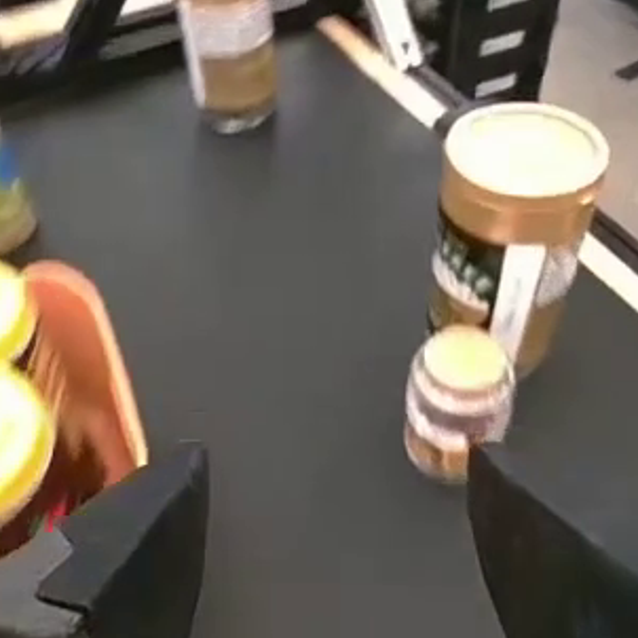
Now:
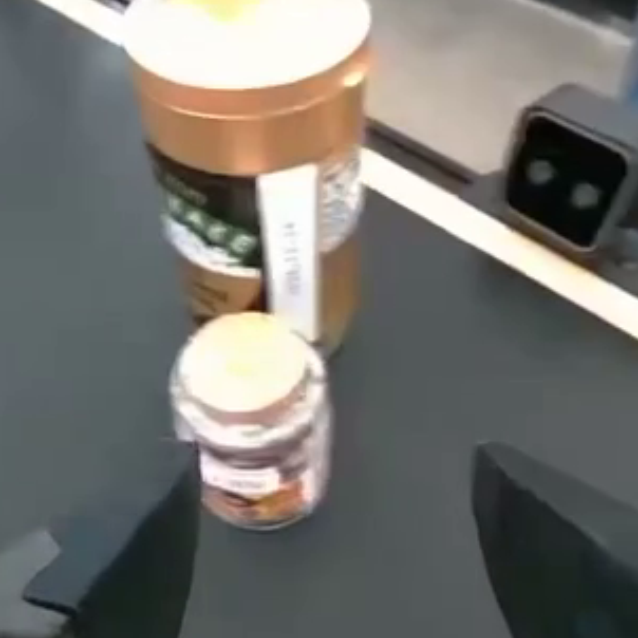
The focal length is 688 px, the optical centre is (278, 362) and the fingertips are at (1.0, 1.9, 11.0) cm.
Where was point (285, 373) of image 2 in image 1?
[489, 371]
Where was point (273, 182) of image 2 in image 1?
[516, 252]
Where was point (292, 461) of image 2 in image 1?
[475, 432]
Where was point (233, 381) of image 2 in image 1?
[453, 366]
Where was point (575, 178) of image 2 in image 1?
out of view
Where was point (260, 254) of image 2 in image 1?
[494, 295]
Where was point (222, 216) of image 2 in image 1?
[475, 264]
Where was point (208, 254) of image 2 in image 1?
[457, 285]
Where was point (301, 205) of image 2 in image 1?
[530, 270]
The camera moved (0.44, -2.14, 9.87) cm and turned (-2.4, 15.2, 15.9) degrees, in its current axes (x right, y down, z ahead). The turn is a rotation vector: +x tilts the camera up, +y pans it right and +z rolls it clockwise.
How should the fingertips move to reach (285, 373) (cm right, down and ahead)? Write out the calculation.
In image 1: (489, 371)
Lens distortion: small
Without the rotation = (489, 371) rotated by (2.4, -15.2, -15.9) degrees = (293, 311)
Shift in y = 311 - 373 = -62 px
Pixels from centre = 311 - 362 = -51 px
Depth = (focal length * move down - pixels from centre * move ahead) / shift = (688 * (-2.14) - (-51) * 9.87) / (-62) = (-1472.32 - (-503.37)) / (-62) = -968.95 / (-62) = 15.6 cm
Right of the camera = (x - centre x) * depth / focal length = (285 - 278) * 15.6 / 688 = 0.2 cm
Down from the camera = (y - centre y) * depth / focal length = (373 - 362) * 15.6 / 688 = 0.2 cm
Offset = (right, down, depth) - fingertips = (0.2, 0.2, 15.6) - (1.0, 1.9, 11.0) = (-0.8, -1.7, 4.6) cm
Between the fingers? no
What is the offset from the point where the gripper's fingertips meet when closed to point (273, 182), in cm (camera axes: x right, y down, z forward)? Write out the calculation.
In image 1: (516, 252)
Lens distortion: small, but the parallax is too slight for a reliable depth
Depth ~ 16.6 cm
Right of the camera = (x - centre x) * depth / focal length = (273 - 278) * 16.6 / 688 = -0.1 cm
Down from the camera = (y - centre y) * depth / focal length = (182 - 362) * 16.6 / 688 = -4.3 cm
Offset = (right, down, depth) - fingertips = (-0.1, -4.3, 16.6) - (1.0, 1.9, 11.0) = (-1.1, -6.2, 5.6) cm
Between the fingers? no
